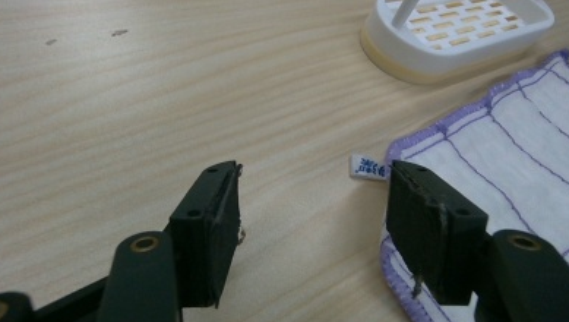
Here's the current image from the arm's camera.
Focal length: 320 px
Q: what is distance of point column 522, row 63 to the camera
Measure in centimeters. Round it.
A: 24 centimeters
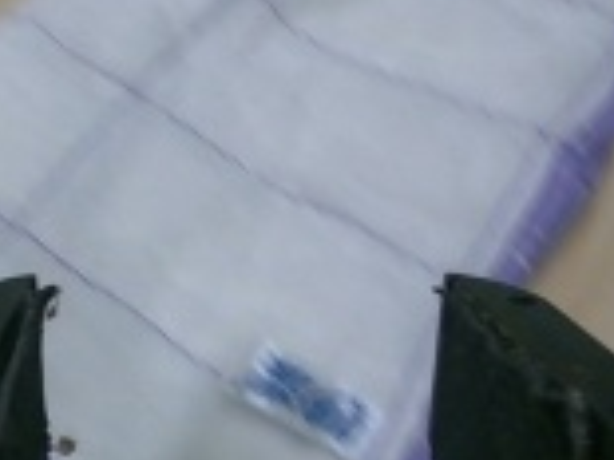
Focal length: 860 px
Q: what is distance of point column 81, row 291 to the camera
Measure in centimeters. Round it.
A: 16 centimeters
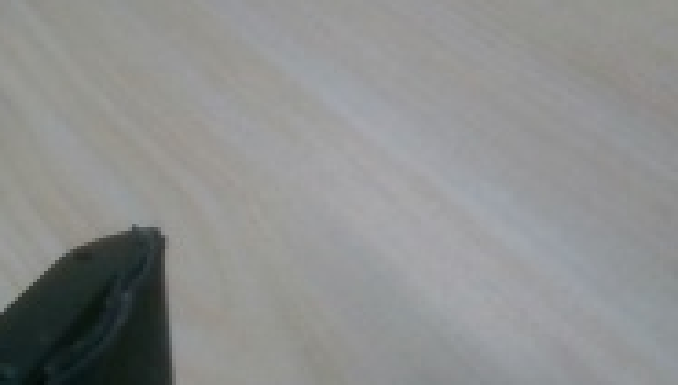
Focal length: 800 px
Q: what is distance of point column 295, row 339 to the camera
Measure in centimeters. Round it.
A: 15 centimeters
